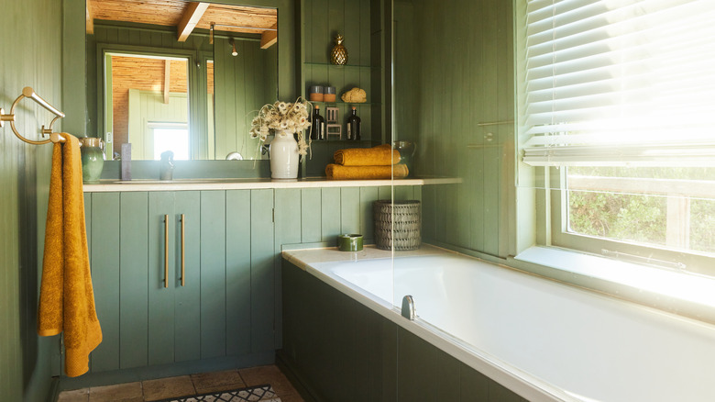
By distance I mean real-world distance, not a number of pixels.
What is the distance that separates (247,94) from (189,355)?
4.78 ft

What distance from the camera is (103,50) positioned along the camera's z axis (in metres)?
2.97

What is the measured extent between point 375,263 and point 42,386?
4.66ft

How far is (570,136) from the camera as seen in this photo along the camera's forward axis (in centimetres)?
147

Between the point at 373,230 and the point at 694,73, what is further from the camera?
the point at 373,230

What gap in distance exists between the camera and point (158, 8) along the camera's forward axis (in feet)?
10.1

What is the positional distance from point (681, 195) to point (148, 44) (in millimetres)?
2712

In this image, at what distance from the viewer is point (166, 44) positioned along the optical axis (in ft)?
10.1

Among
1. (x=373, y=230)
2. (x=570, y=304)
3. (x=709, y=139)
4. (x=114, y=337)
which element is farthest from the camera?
(x=373, y=230)

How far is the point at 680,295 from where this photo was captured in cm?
129

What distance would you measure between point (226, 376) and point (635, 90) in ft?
7.40

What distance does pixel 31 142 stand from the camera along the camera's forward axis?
1672 millimetres

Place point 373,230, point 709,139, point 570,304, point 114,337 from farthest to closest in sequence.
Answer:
point 373,230
point 114,337
point 570,304
point 709,139

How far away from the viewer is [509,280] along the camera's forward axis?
1.71 metres

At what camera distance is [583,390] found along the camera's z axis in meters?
1.34

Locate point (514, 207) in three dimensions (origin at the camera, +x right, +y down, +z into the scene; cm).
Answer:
(46, 2, 167)

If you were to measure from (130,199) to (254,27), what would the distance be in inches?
50.8

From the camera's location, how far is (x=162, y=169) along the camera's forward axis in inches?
120

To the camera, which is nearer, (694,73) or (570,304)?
(694,73)

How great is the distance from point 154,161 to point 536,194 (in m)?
2.18

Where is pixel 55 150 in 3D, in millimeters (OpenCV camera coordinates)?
(-1000, -165, 1884)

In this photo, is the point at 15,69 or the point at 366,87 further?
the point at 366,87

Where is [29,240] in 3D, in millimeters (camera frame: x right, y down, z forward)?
(-1139, 135, 1977)
